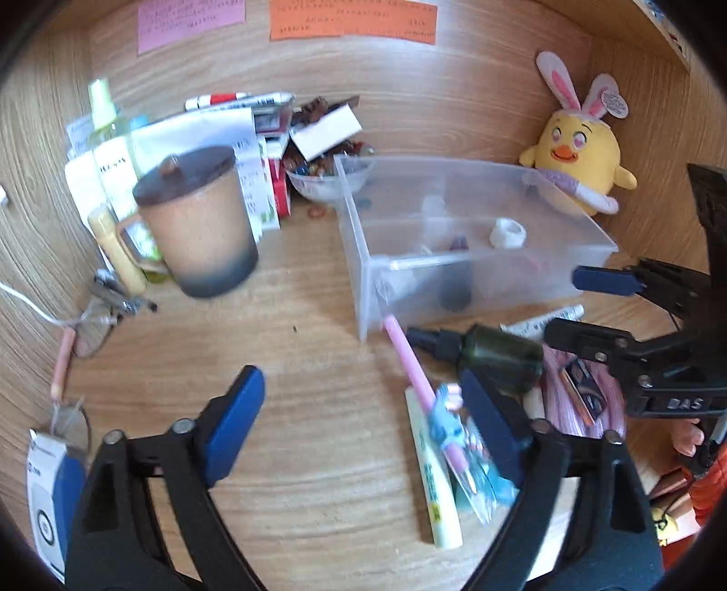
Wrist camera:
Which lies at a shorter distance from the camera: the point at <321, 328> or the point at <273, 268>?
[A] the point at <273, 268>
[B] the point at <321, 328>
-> [B]
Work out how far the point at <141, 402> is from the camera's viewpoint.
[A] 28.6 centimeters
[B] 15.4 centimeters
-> [B]
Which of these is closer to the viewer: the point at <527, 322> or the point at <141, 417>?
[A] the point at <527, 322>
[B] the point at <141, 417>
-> [B]
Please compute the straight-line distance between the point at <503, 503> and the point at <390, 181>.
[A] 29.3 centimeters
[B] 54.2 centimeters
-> [A]
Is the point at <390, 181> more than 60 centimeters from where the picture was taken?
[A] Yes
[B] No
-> [B]
